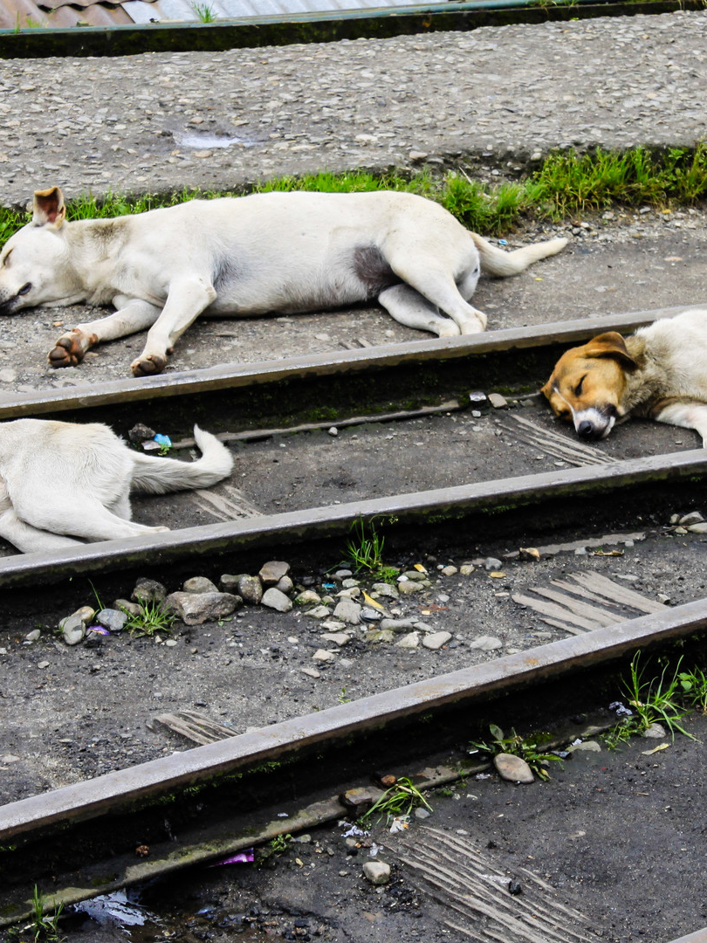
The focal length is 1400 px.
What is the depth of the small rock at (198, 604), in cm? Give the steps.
Edge pixels: (185, 581), (229, 615)
Physical span ≈ 17.9 cm
Span in pixels = √((229 − 185)² + (615 − 581)²) = 56 px
Depth = focal length × physical span ÷ span in pixels = 1400 × 17.9 ÷ 56 = 447.5 cm
